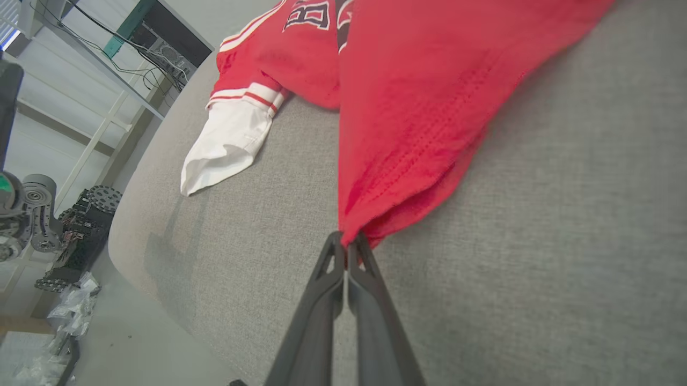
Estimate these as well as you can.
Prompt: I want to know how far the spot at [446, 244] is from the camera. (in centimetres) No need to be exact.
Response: ~12 centimetres

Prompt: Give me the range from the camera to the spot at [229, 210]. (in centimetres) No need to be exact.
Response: ~23 centimetres

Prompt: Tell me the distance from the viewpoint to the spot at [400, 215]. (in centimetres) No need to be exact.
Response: ~11 centimetres

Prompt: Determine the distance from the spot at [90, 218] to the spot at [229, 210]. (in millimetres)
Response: ~1565 millimetres

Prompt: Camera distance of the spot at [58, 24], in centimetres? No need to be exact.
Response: ~98 centimetres

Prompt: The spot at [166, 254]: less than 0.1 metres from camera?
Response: nope

